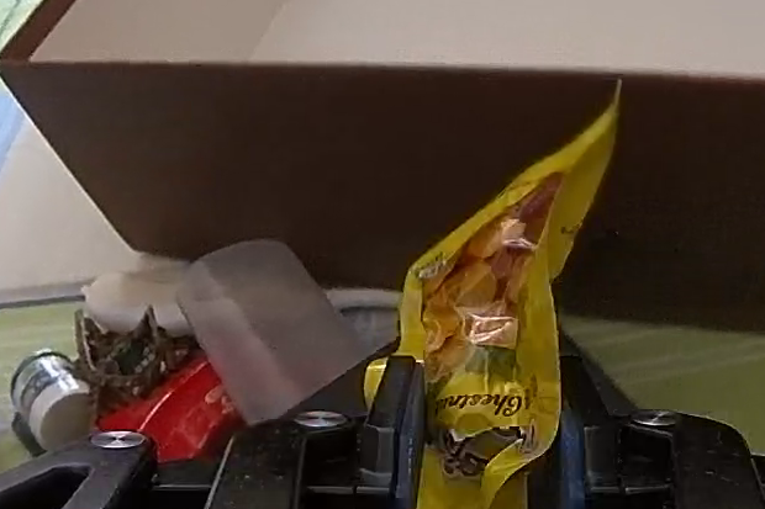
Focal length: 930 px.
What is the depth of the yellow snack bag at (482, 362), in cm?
12.1
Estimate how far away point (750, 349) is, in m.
0.298
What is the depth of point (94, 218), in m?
0.429
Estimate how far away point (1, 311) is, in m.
0.403
